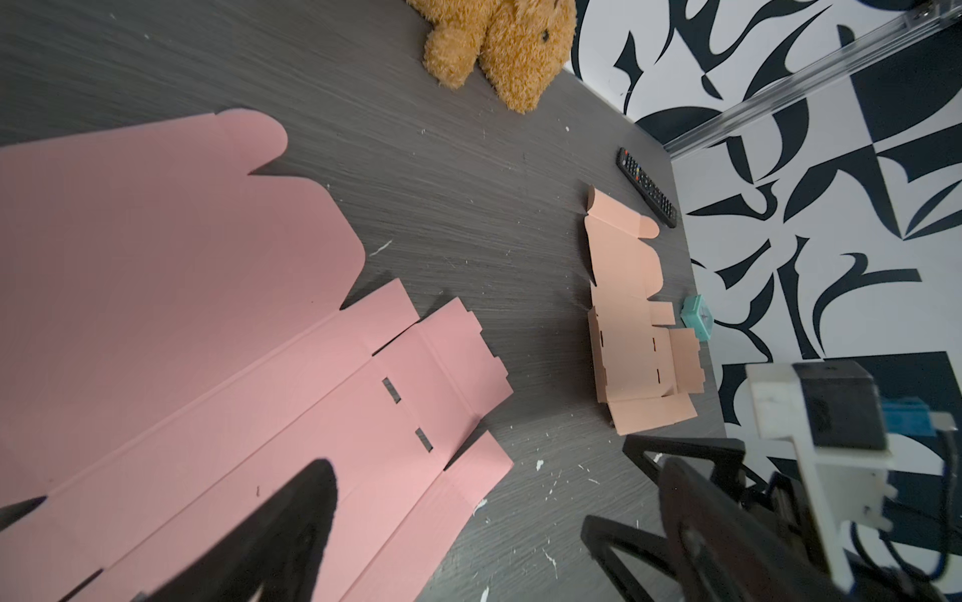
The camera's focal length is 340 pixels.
The forward distance from the fingertips along the approach axis to the pink sheet at pixel (192, 372) is 0.086 m.
Relative to my fingers, the pink sheet at pixel (192, 372) is on my left.
